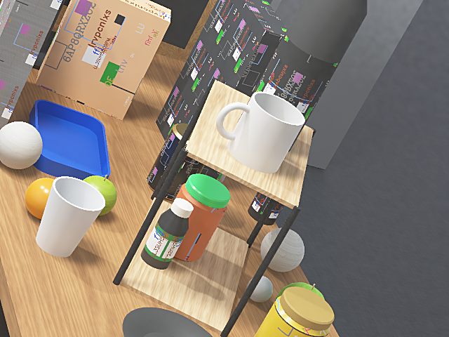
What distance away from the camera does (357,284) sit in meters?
3.613

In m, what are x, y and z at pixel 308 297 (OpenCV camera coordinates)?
(0.115, 0.177, 1.802)

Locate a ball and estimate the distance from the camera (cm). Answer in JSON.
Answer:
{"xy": [285, 252], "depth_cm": 205.0}

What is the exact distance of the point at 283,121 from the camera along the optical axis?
176.9 centimetres

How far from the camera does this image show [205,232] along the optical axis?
1.945 m

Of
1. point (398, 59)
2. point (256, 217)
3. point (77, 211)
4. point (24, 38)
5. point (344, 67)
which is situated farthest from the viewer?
point (398, 59)

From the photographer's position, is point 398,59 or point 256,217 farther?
point 398,59

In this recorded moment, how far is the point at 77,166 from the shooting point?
2.077 metres

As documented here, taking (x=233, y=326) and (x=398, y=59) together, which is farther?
(x=398, y=59)

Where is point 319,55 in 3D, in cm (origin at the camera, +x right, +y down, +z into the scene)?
(13.1, -15.6, 181.5)

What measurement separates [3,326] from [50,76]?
69.0 cm

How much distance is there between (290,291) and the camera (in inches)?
70.59

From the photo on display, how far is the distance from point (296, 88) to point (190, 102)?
17.63 inches

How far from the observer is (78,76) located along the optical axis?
225.8 cm

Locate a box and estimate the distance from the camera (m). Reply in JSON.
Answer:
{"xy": [104, 52], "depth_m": 2.238}

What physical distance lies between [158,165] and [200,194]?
0.710 feet

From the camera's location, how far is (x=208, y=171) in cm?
221.1

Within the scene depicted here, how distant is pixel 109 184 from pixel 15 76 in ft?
0.776

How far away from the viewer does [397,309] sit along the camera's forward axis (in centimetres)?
359.9
